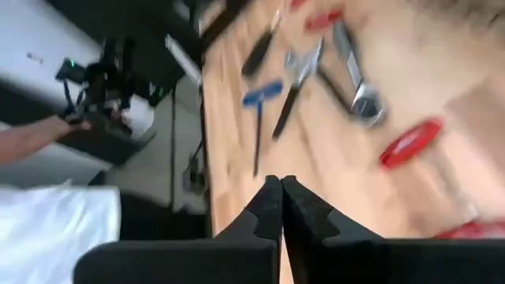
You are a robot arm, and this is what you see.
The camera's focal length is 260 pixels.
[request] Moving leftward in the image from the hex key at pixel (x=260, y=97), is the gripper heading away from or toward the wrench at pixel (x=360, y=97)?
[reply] away from
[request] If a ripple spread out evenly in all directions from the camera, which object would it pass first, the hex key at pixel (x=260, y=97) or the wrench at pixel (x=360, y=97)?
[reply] the wrench
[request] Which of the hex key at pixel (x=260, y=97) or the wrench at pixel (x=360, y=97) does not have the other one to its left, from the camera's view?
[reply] the hex key
